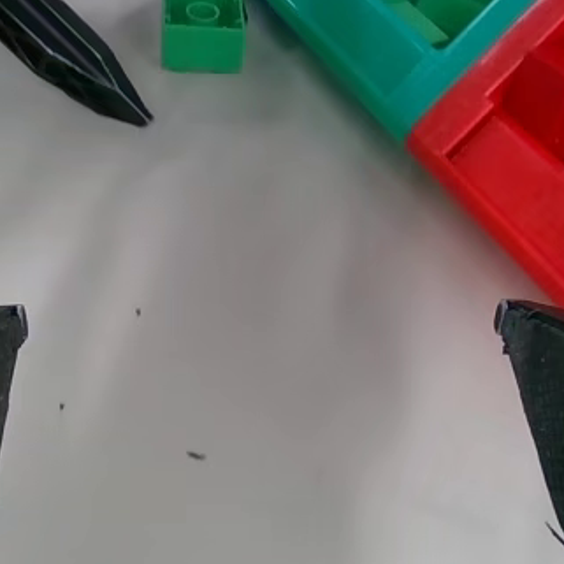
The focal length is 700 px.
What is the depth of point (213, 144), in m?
0.240
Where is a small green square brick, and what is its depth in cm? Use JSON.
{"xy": [204, 14], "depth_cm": 26.0}
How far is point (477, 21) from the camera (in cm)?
20.2
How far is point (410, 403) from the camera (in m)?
0.185
